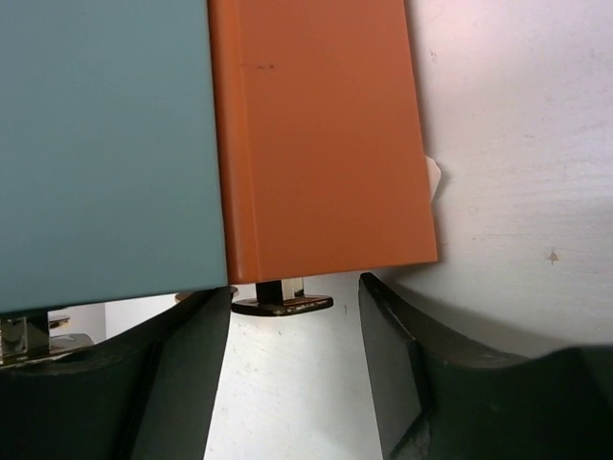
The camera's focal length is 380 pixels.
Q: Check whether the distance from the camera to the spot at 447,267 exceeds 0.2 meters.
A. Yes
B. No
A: B. No
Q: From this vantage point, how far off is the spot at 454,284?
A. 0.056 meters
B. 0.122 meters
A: B. 0.122 meters
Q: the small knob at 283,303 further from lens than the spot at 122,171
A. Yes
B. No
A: A. Yes
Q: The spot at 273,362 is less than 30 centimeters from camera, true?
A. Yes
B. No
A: A. Yes
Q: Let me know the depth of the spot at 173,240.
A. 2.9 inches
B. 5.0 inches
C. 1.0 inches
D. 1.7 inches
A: A. 2.9 inches
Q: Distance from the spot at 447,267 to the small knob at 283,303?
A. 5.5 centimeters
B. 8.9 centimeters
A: A. 5.5 centimeters
